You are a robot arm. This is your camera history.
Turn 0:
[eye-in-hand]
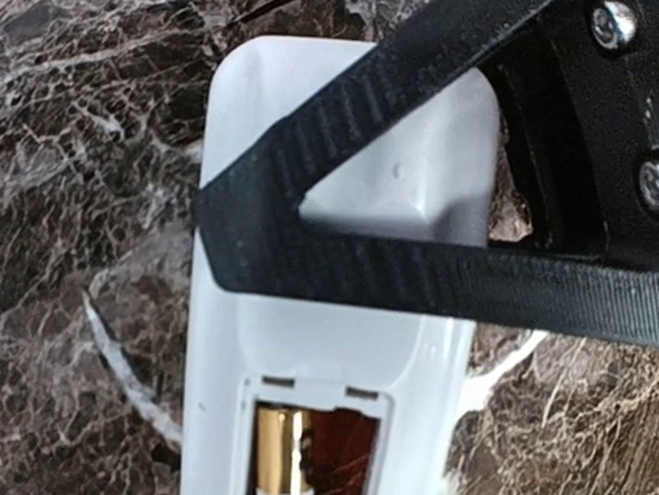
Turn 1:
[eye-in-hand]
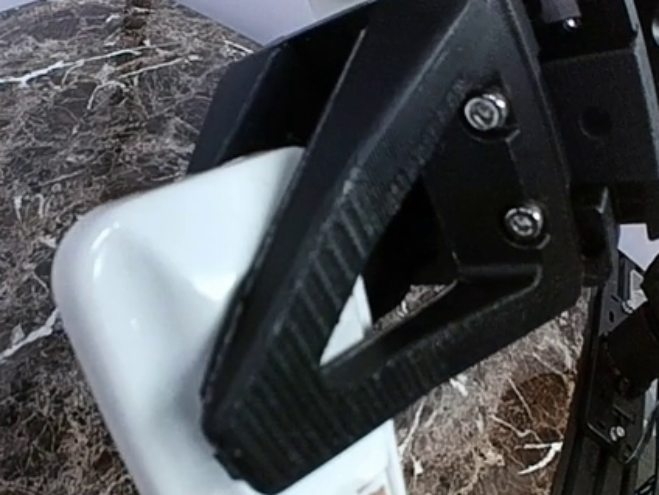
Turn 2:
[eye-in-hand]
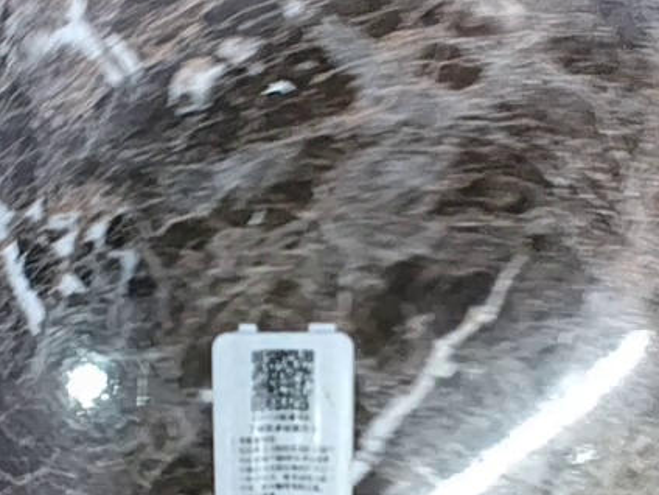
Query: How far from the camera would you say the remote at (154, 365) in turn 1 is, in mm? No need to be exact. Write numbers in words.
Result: sixty-one millimetres
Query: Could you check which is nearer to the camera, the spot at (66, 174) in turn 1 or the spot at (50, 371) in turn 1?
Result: the spot at (50, 371) in turn 1
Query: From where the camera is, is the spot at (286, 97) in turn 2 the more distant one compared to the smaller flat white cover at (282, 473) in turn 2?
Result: yep
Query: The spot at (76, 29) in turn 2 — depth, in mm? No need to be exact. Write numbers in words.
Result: one hundred thirty-five millimetres
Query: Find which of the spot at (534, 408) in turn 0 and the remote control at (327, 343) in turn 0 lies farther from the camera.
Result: the spot at (534, 408) in turn 0
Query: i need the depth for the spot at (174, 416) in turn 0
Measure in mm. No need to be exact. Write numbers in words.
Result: one hundred eleven millimetres
